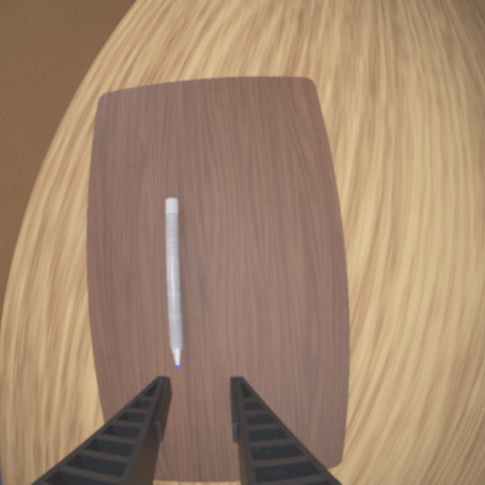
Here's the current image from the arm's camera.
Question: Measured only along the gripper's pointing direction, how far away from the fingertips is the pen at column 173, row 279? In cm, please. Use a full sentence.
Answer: The along-axis distance from the fingertips to the pen at column 173, row 279 works out to 6.9 cm.

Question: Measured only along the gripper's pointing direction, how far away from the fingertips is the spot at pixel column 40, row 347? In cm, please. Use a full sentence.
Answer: The along-axis distance from the fingertips to the spot at pixel column 40, row 347 works out to 6.5 cm.

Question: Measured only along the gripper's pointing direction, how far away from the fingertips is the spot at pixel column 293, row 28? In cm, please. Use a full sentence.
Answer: The along-axis distance from the fingertips to the spot at pixel column 293, row 28 works out to 15.0 cm.

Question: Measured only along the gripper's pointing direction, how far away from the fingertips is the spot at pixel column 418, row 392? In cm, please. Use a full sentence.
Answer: The along-axis distance from the fingertips to the spot at pixel column 418, row 392 works out to 4.0 cm.

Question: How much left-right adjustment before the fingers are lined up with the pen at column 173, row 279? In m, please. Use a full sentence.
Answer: Taken left-right from the claw, the pen at column 173, row 279 is located 0.022 m to the left.

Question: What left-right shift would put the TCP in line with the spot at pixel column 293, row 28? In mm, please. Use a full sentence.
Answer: The left-right offset of the spot at pixel column 293, row 28 with respect to the end effector is 91 mm to the right.

